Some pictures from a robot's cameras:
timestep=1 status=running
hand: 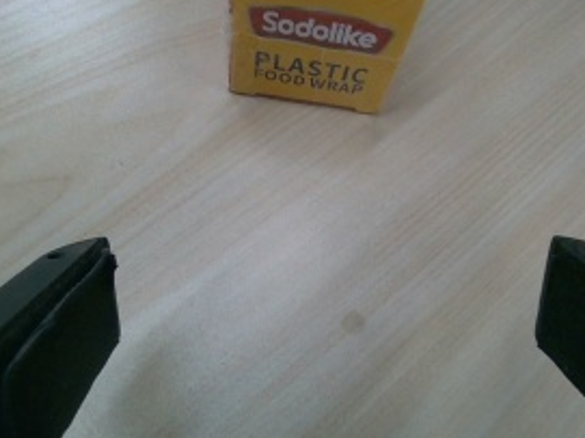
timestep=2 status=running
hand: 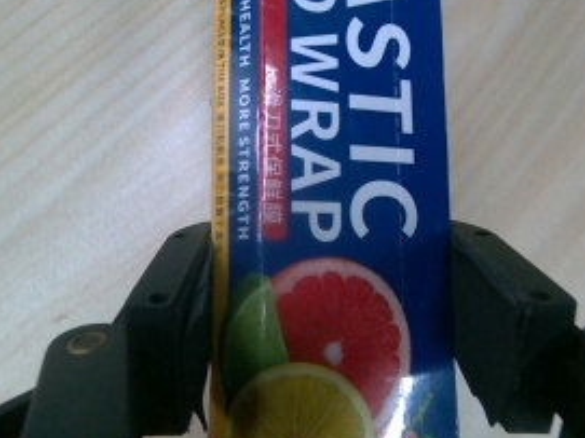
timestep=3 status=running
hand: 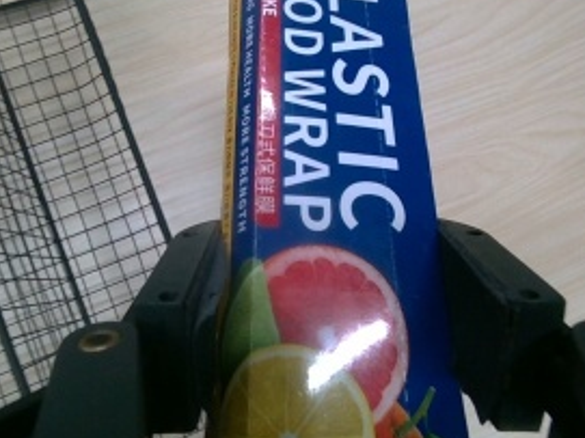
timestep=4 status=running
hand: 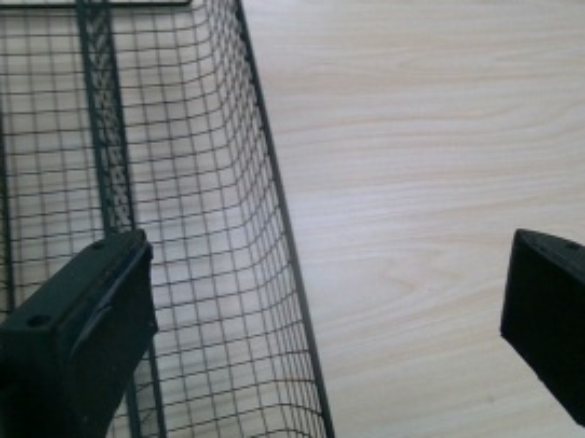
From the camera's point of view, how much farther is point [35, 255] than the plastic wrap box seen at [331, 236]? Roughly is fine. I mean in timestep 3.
9 inches.
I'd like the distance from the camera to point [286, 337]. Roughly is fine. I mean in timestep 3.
3 inches.
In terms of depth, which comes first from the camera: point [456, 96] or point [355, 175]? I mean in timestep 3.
Point [355, 175].
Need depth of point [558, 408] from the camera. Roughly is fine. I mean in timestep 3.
3 inches.
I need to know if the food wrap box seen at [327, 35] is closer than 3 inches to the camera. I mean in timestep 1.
No.
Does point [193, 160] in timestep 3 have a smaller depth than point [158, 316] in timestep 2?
No.
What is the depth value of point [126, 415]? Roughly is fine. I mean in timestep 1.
4 inches.
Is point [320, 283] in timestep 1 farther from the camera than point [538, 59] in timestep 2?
No.
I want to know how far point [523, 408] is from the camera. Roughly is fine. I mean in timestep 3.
3 inches.
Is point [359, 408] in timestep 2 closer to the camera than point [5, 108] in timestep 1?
Yes.
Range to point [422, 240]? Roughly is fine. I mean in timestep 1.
6 inches.
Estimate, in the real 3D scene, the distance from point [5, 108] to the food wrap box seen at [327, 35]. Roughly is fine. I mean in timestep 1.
4 inches.
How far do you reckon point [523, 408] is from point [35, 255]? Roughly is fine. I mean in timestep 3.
13 inches.
